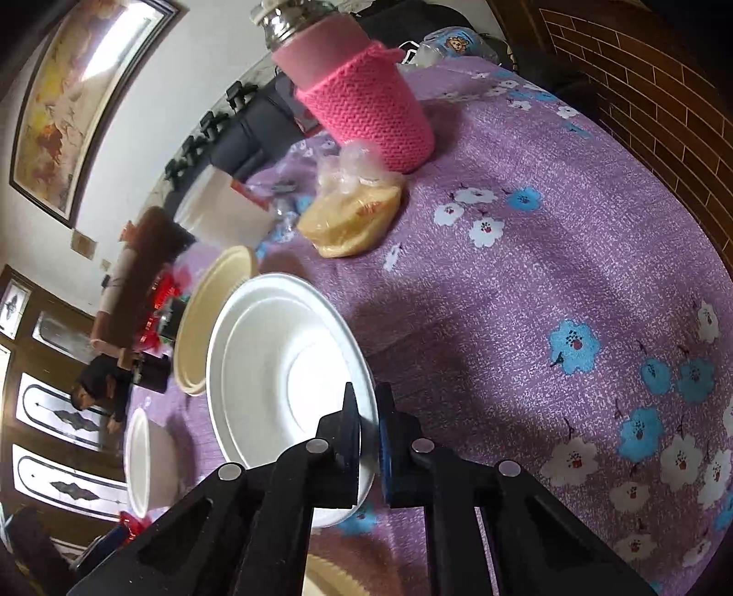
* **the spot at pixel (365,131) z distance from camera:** 172 mm.
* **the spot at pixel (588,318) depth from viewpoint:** 94 mm.
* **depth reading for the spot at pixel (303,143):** 366 mm.
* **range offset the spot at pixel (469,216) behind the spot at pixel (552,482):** 68 mm.
